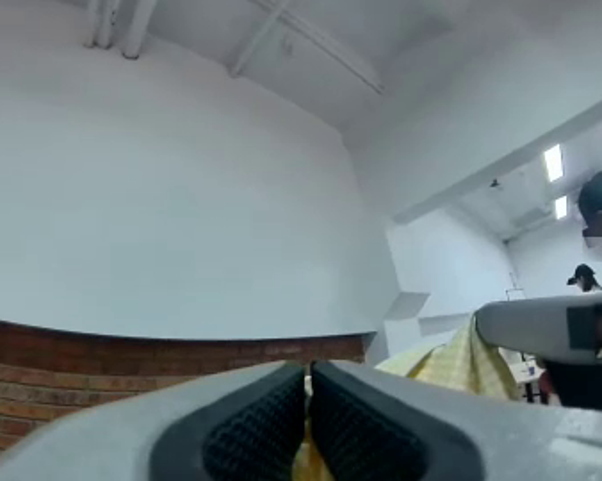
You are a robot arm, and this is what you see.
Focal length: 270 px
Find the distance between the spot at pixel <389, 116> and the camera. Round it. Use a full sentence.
The estimated depth of the spot at pixel <389, 116> from the camera is 1.9 m.
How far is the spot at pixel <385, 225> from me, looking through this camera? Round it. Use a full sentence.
The spot at pixel <385, 225> lies at roughly 1.7 m from the camera.
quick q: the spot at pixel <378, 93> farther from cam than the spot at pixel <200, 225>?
Yes
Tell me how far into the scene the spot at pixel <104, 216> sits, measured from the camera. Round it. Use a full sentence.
The spot at pixel <104, 216> lies at roughly 0.9 m from the camera.
